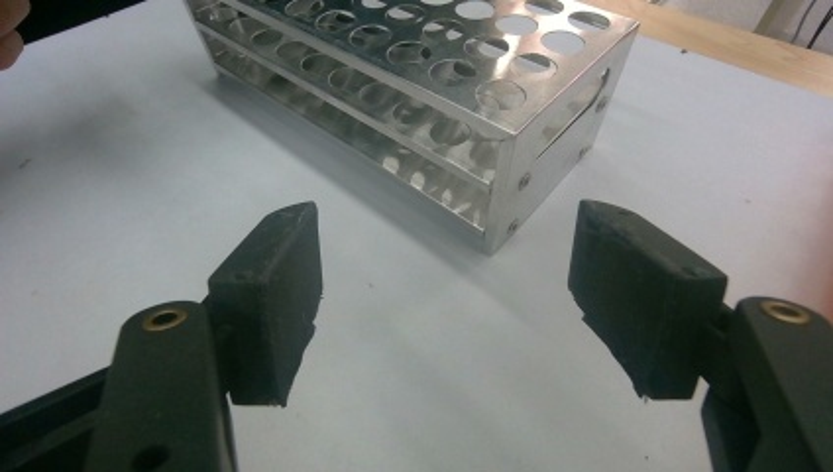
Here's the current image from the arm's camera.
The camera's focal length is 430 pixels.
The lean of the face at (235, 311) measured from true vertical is 37°.
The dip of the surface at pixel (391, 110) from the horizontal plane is 24°.
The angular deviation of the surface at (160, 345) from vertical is 62°.
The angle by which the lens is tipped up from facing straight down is 37°.
